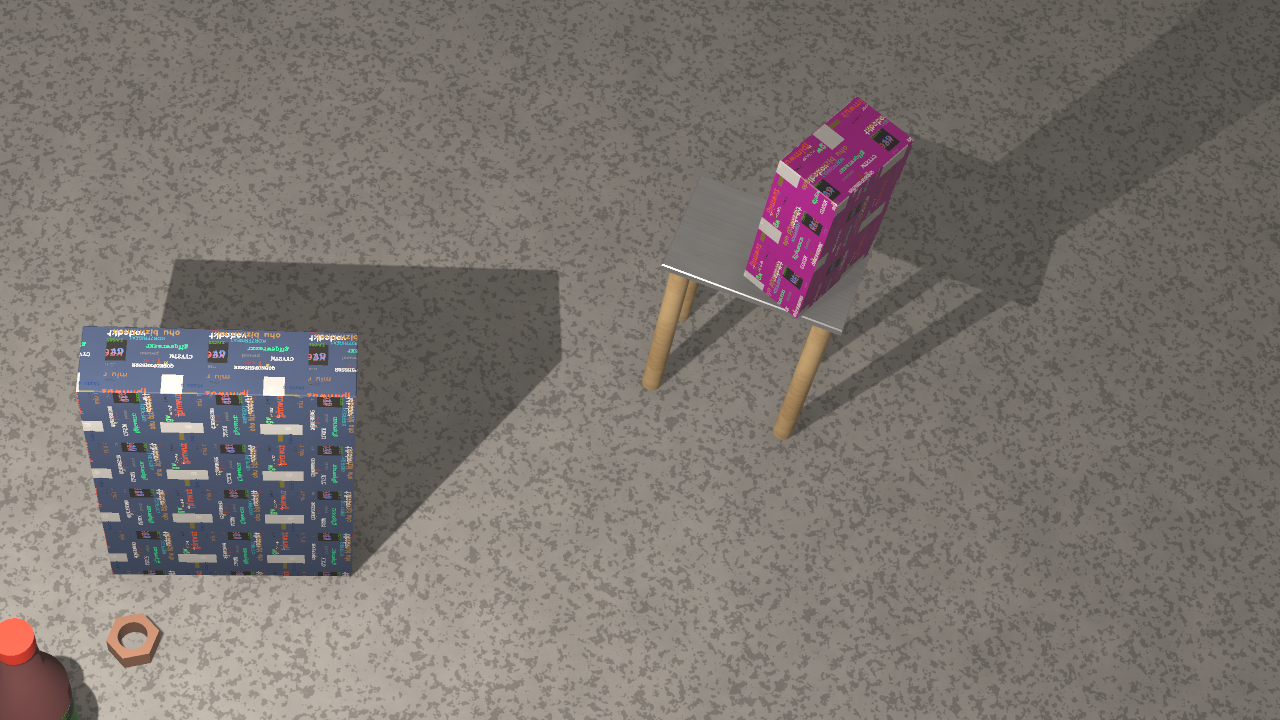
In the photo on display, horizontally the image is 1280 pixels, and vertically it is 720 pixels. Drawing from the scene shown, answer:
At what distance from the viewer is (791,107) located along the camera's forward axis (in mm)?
2135

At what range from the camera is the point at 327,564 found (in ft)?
5.750

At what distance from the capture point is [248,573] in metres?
1.759

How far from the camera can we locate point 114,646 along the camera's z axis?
169.0 cm

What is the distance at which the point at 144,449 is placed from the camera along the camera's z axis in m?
1.563

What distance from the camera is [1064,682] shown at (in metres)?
1.815

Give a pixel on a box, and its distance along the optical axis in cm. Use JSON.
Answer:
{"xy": [221, 448], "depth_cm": 156.8}

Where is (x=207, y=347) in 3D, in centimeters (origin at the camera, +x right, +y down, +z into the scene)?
(-33.0, -1.0, 151.9)

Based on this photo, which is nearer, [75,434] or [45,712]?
[45,712]

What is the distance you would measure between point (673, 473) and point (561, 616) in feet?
0.607

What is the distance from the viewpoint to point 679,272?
175.1 cm

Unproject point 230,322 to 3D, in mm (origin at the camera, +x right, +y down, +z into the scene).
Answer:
(-391, -36, 1899)

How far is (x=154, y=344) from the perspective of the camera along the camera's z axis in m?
1.514

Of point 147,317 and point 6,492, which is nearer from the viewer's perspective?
point 6,492

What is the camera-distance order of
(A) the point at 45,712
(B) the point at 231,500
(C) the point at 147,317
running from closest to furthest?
(A) the point at 45,712 → (B) the point at 231,500 → (C) the point at 147,317

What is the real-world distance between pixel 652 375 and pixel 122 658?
0.553 metres

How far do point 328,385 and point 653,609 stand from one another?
43.0 cm

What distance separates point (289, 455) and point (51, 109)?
0.618 m
